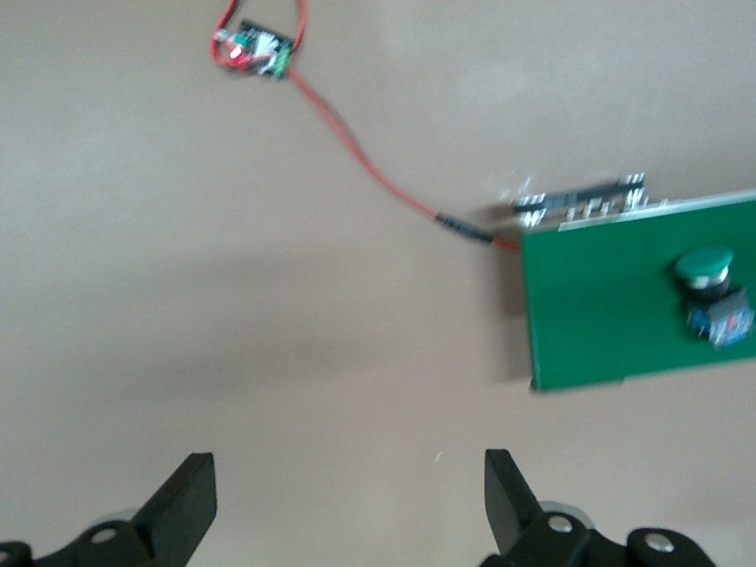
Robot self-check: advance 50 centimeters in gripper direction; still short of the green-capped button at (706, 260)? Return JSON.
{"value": false}

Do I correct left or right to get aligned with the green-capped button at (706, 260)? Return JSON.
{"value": "right"}

